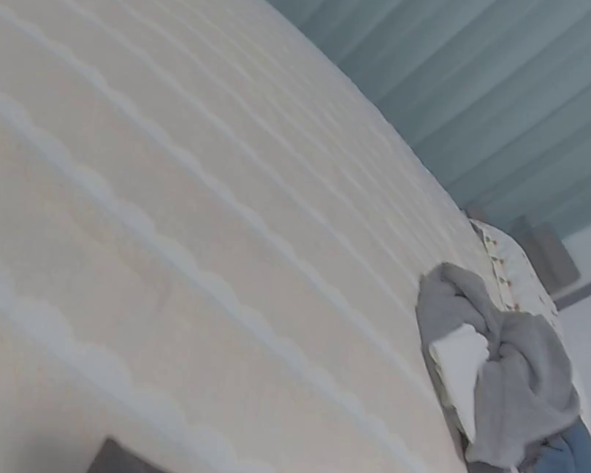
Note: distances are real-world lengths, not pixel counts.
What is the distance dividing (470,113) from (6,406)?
5.051ft

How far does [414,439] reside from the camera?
0.885 ft

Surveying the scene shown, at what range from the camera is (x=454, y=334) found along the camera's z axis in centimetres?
37.2

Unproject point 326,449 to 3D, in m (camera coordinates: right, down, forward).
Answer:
(0.022, 0.113, 0.190)

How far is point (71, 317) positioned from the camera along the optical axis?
0.124 metres

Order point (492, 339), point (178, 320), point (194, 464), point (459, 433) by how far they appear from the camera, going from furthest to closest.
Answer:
point (492, 339), point (459, 433), point (178, 320), point (194, 464)

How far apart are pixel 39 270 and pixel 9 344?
1.36 inches

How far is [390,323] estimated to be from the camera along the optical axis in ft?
1.108

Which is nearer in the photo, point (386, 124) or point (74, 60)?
point (74, 60)

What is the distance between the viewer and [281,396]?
0.186 meters

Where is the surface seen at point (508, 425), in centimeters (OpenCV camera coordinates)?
(19.7, 15.1, 30.3)

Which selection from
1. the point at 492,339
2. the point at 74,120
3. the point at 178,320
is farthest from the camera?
the point at 492,339

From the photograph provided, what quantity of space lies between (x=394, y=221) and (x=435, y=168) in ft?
3.527

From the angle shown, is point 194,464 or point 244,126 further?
point 244,126

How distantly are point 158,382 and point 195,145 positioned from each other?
0.175 meters

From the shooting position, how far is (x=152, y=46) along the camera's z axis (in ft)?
1.033

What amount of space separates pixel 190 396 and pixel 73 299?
6.4 centimetres

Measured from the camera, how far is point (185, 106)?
0.286m

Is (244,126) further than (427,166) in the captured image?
No

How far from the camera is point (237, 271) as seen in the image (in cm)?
21.6

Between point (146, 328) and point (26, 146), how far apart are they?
10.8 centimetres

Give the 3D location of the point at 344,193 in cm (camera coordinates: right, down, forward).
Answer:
(5.4, -4.8, 43.5)

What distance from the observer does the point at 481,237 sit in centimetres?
124.2
